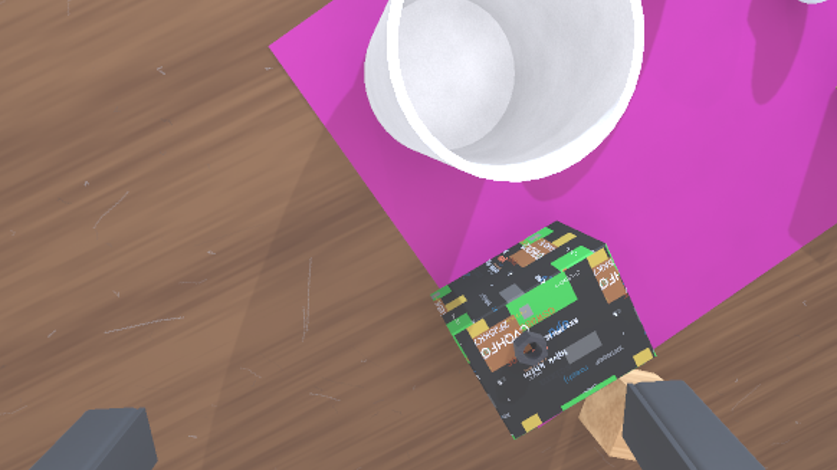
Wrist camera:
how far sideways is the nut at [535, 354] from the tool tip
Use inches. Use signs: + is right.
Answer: 2.4
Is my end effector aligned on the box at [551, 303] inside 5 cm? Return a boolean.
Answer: False
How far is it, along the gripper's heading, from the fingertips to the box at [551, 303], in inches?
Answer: 4.3
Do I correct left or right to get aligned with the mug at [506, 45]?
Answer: right
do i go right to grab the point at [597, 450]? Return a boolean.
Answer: True
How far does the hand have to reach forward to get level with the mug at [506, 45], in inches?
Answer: 6.5
